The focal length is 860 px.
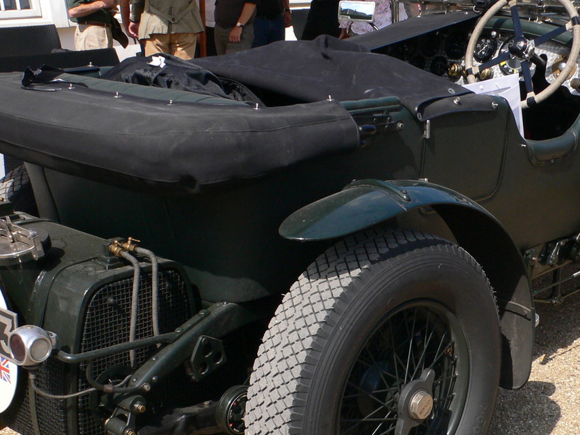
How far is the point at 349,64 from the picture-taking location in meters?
2.94

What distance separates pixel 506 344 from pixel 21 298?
1497mm

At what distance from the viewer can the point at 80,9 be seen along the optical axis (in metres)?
7.55

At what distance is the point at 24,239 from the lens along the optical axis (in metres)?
2.37

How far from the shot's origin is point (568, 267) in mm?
3488

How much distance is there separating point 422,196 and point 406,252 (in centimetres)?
19

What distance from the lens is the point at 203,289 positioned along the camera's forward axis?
2.42 meters

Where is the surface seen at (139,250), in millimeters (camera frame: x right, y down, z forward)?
(-400, 88, 2353)

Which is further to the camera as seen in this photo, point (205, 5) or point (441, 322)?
point (205, 5)

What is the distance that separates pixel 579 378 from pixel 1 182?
2.36 m

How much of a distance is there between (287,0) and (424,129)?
6414 mm

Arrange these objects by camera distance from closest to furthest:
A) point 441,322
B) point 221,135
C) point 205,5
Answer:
point 221,135 → point 441,322 → point 205,5

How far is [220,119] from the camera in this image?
2133 mm

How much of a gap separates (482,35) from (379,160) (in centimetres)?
144

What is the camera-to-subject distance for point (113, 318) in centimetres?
230

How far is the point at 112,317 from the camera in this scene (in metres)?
2.29

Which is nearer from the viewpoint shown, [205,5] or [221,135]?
[221,135]

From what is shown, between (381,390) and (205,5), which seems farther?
(205,5)

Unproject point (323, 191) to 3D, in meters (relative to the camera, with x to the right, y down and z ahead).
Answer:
(0.09, -0.07, 2.44)

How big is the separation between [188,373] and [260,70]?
1102 millimetres

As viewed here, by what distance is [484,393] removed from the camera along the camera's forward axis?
2592 mm

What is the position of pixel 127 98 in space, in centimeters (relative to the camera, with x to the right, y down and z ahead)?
(-44, -32, 243)

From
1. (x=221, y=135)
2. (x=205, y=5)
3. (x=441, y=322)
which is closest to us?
(x=221, y=135)
